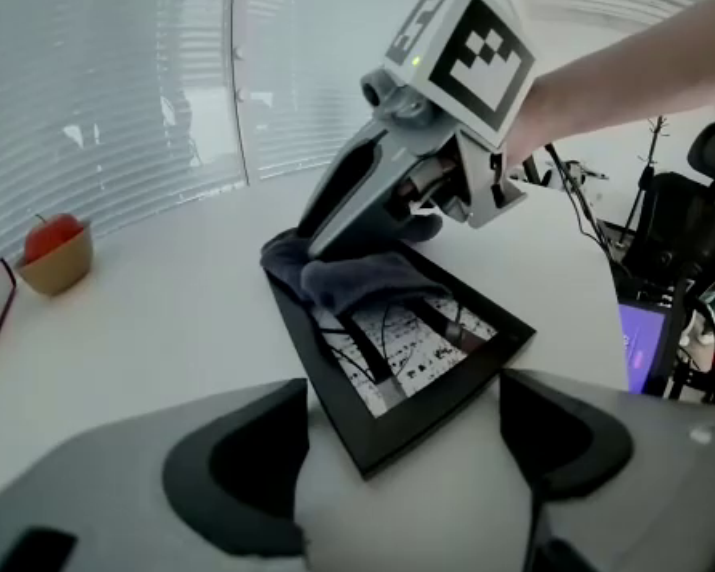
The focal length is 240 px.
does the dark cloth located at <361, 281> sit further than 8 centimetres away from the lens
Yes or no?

yes

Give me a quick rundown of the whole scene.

A hand-held gripper is pressing a dark cloth onto a black picture frame lying on a white table. A bowl with a red fruit sits off to the left by some window blinds, and there's a black office chair and a screen in the background on the right. The jaws of the camera's own gripper are visible at the bottom.

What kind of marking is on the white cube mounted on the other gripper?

It has black-and-white square fiducial-style markers on its faces.

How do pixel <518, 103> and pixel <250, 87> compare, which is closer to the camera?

pixel <518, 103>

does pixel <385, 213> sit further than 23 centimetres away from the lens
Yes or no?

no

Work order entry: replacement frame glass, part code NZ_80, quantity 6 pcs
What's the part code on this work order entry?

The part code is NZ_80.

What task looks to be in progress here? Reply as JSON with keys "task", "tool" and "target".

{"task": "wiping a picture frame", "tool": "dark cloth held in a gripper", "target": "black picture frame"}

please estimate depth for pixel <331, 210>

~18.9 centimetres

